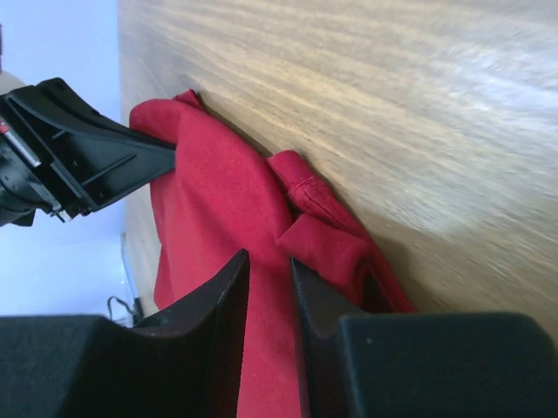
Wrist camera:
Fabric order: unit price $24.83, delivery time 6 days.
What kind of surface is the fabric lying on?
A light wooden tabletop
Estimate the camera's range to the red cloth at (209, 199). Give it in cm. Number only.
19.9
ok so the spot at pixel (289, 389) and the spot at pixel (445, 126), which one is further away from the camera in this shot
spot at pixel (289, 389)
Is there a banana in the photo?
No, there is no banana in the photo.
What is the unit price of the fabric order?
The unit price is $24.83.
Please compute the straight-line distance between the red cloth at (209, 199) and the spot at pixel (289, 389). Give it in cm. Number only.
10.8
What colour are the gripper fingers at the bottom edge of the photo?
Black
